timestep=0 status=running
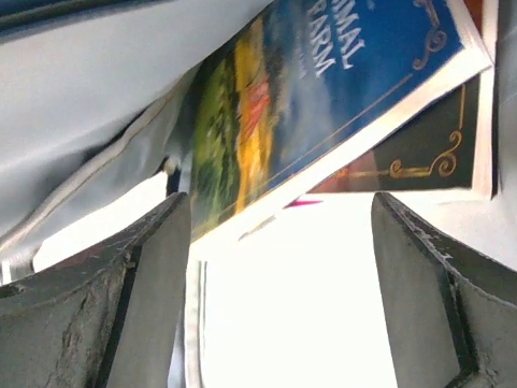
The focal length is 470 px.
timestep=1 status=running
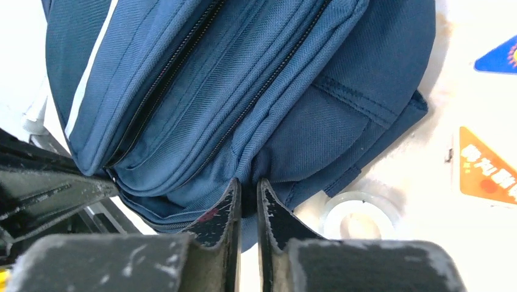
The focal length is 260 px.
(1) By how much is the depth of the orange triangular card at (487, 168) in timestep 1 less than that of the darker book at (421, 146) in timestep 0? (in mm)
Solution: 84 mm
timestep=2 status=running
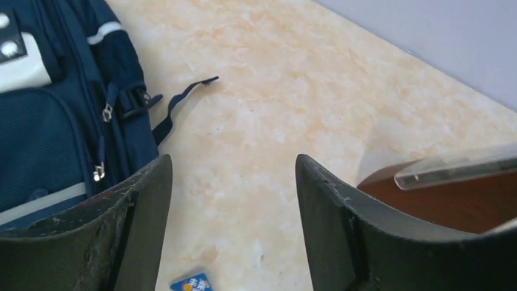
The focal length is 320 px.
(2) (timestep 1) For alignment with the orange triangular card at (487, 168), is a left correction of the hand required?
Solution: No
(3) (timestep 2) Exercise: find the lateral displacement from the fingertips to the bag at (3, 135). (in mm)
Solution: Left by 194 mm
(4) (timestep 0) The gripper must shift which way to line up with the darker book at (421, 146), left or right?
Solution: Right
